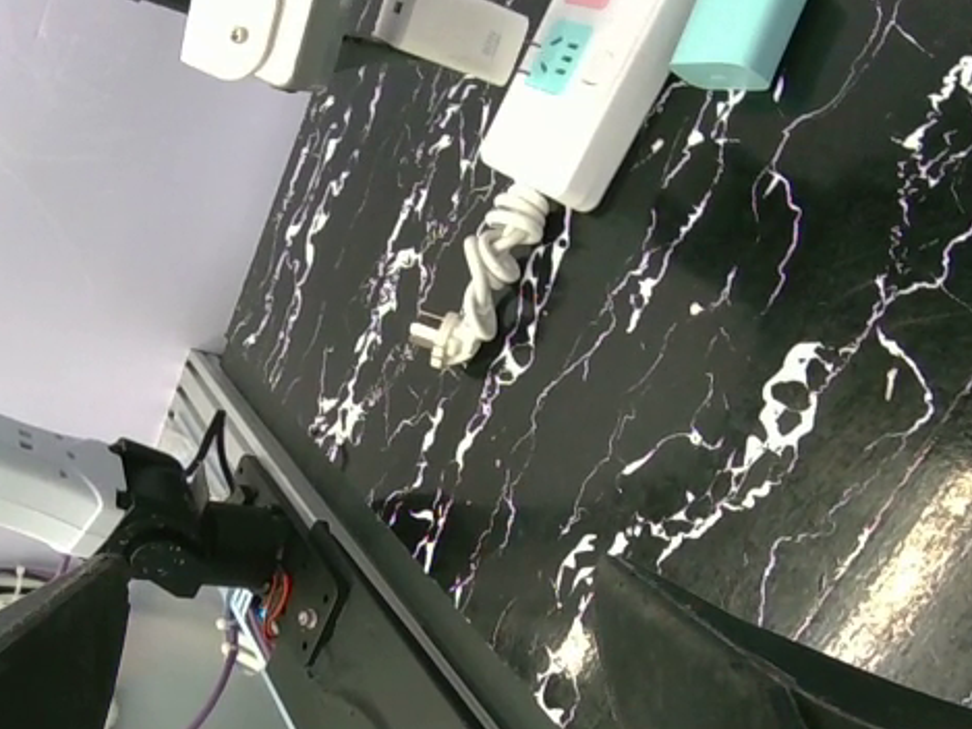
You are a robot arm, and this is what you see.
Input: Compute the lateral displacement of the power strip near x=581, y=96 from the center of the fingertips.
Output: Something like 10.7 cm right.
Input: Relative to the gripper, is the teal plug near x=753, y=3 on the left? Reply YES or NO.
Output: NO
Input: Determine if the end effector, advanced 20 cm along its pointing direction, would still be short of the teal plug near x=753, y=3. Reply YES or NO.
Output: YES
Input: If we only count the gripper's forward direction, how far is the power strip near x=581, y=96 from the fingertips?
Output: I'd say 30.8 cm.
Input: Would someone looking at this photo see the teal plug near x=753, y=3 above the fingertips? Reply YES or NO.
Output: YES.
